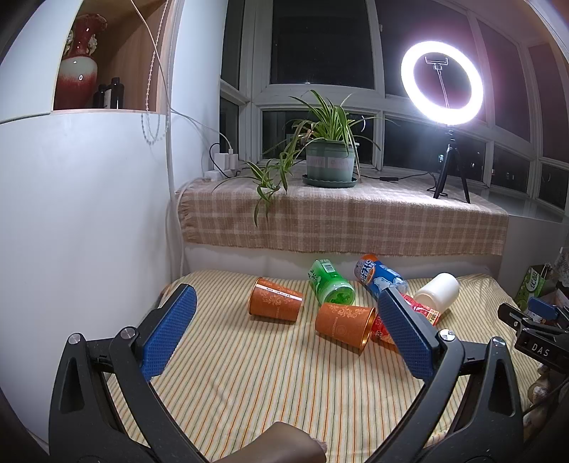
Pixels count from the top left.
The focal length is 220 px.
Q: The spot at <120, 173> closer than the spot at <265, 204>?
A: Yes.
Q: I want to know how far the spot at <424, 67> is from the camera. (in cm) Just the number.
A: 39.8
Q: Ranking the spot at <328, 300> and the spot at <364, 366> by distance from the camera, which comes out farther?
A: spot at <328, 300>
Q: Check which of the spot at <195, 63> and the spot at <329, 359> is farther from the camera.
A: spot at <195, 63>
